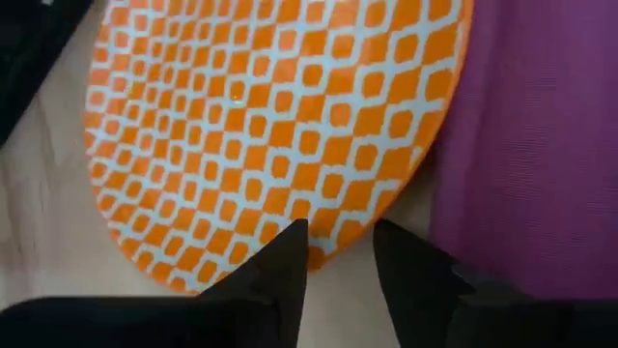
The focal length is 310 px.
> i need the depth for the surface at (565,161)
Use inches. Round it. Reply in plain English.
The range from the camera to the surface at (565,161) is 3 in.
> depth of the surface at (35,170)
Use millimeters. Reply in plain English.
The camera is separated from the surface at (35,170) by 248 mm.
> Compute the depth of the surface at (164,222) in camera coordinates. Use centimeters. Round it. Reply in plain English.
Looking through the camera, the surface at (164,222) is about 16 cm away.
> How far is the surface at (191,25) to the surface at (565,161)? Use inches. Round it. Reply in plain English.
The distance separating the surface at (191,25) and the surface at (565,161) is roughly 7 in.
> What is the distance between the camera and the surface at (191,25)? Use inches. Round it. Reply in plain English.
The range from the camera to the surface at (191,25) is 7 in.
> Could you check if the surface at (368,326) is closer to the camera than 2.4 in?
No
